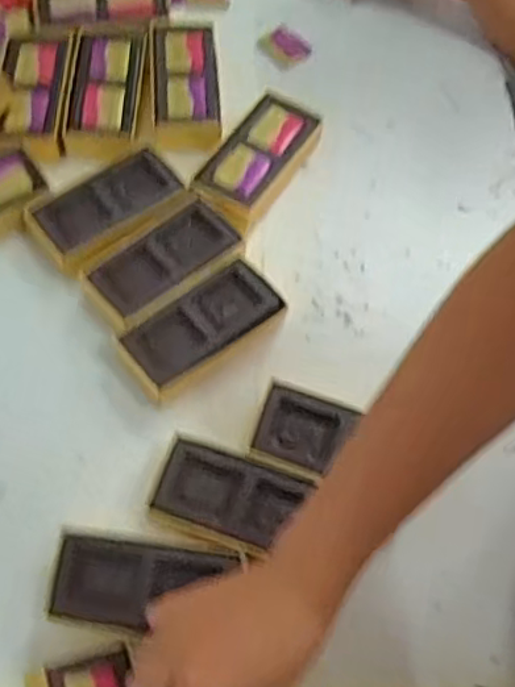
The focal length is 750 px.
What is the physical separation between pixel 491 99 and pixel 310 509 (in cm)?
44.4

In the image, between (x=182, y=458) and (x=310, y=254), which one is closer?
(x=182, y=458)

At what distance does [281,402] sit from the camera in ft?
1.645

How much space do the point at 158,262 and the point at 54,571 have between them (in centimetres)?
22.6

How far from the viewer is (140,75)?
0.617 meters

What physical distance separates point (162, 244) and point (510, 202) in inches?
11.22

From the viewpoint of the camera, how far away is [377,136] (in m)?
0.628

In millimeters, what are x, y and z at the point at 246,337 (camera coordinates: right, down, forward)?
(-8, -3, 531)

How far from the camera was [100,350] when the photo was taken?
21.06 inches

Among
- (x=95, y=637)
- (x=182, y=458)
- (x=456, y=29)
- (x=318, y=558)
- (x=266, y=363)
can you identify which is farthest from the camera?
(x=456, y=29)

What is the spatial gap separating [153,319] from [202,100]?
20.7 cm

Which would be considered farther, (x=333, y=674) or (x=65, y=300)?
(x=65, y=300)

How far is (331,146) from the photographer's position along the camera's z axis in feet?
2.024

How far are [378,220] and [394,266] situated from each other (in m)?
0.042

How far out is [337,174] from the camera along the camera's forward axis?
2.008ft

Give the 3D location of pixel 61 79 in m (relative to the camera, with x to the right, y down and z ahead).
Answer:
(-0.159, -0.212, 0.604)

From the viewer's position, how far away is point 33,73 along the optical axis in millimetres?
605

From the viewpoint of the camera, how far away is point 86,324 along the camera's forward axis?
0.539 metres

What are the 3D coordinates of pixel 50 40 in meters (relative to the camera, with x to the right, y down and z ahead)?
(-0.174, -0.253, 0.627)

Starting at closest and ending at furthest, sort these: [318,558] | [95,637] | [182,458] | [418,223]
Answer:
[318,558]
[95,637]
[182,458]
[418,223]

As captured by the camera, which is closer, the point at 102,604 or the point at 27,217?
the point at 102,604

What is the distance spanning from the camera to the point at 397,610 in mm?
479

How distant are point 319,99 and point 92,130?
18.8 cm
